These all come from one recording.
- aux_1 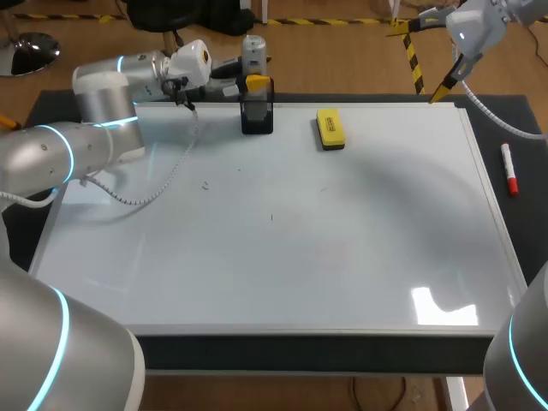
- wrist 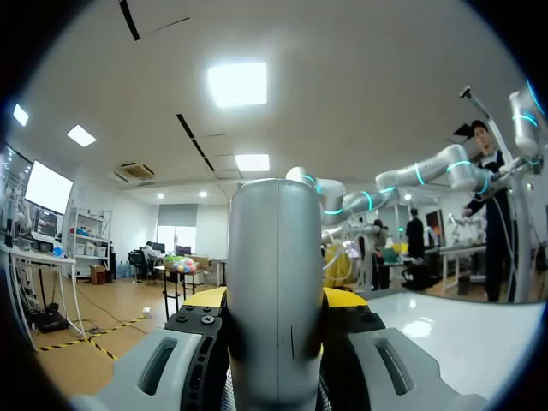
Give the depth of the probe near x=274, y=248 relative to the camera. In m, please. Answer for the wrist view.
0.08
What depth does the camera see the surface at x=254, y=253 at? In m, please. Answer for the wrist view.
0.08
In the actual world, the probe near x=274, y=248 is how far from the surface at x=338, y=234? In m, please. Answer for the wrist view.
1.55
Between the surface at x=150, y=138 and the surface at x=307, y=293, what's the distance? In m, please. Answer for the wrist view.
3.15
